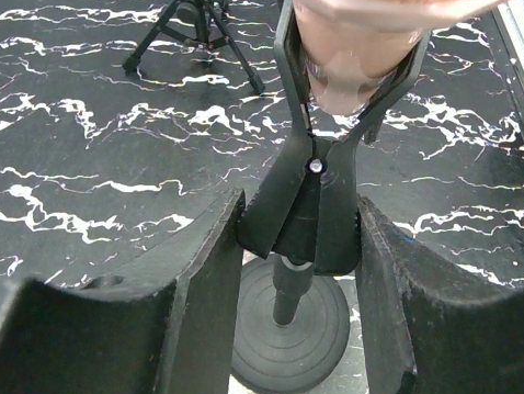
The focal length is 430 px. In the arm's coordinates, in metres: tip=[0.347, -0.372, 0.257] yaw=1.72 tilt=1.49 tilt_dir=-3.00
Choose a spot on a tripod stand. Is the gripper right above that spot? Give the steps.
Tripod stand: pixel (186, 4)
Spot straight below the gripper: (298, 201)
Error right in the image ≈ -0.107 m
Error up in the image ≈ 0.292 m
Image right, in the arm's axes = (cos(yaw), sin(yaw)) = (cos(1.72), sin(1.72)) = (-0.149, 0.989)
Image up, in the arm's axes = (-sin(yaw), cos(yaw)) = (-0.989, -0.149)
Move = error right × image right + error up × image up = -0.107 × (-0.149, 0.989) + 0.292 × (-0.989, -0.149) = (-0.273, -0.149) m
New position = tip + move = (0.347, -0.372) + (-0.273, -0.149) = (0.074, -0.521) m
Length of the move = √((-0.273)² + (-0.149)²) = 0.311 m
Lined up (within 0.02 m)? 0.311 ≥ 0.02, so no
